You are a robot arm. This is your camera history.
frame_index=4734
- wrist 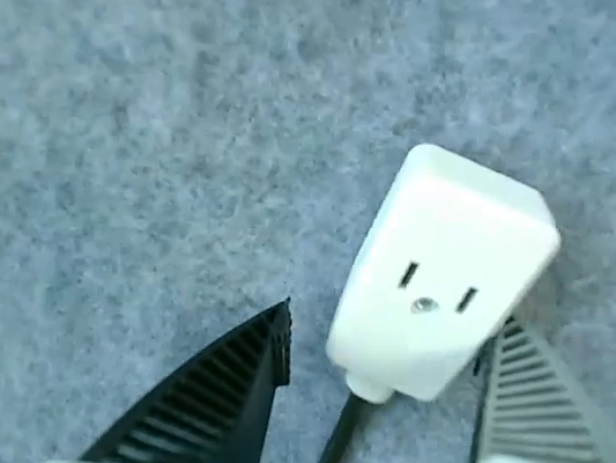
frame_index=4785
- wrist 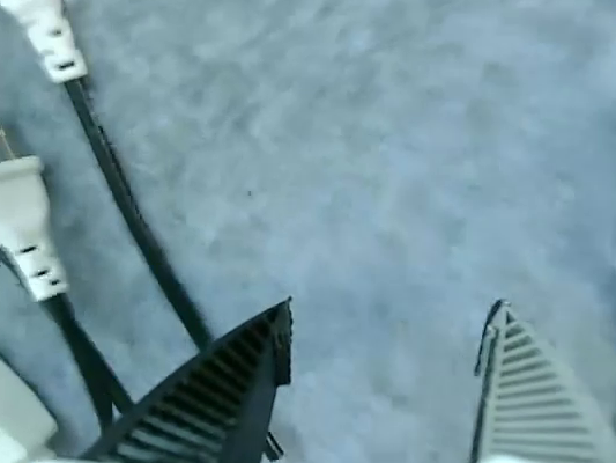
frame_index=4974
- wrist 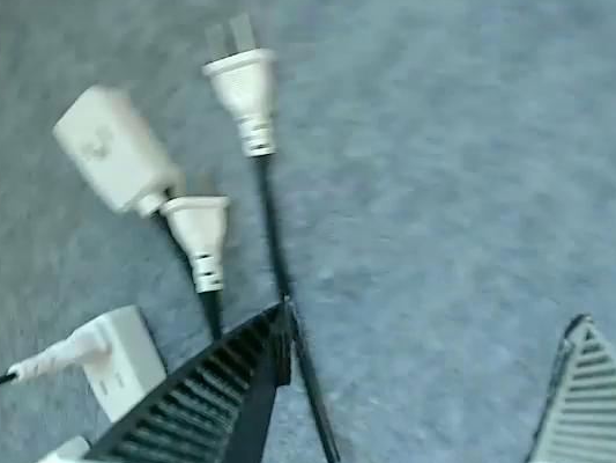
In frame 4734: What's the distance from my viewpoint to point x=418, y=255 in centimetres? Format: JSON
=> {"result_cm": 10.3}
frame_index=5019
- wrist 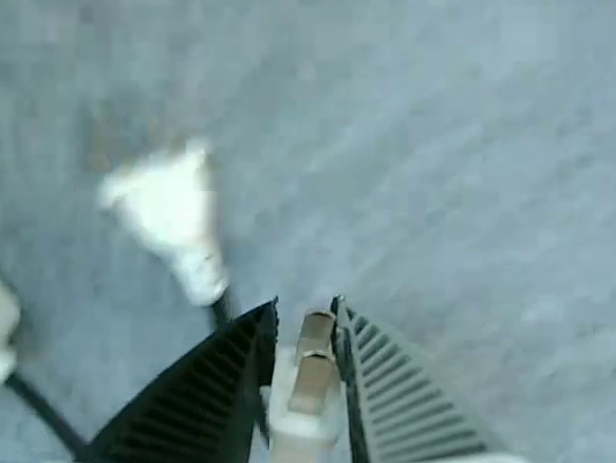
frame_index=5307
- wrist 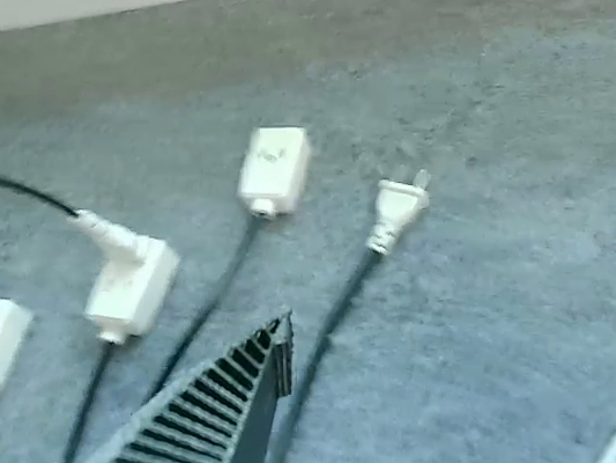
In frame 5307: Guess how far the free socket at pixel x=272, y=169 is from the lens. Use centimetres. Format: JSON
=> {"result_cm": 28.0}
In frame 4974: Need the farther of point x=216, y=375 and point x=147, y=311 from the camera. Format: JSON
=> {"result": "point x=147, y=311"}
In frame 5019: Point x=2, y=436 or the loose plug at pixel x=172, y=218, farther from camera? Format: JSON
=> {"result": "point x=2, y=436"}
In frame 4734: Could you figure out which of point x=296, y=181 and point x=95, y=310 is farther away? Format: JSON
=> {"result": "point x=95, y=310"}
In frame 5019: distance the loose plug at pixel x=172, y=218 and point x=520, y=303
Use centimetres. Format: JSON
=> {"result_cm": 9.5}
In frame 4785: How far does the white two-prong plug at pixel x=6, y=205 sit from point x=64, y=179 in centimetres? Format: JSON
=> {"result_cm": 1.7}
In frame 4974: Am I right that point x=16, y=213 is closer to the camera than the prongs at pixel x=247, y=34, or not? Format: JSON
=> {"result": false}
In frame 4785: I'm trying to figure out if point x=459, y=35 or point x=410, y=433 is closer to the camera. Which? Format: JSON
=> {"result": "point x=459, y=35"}
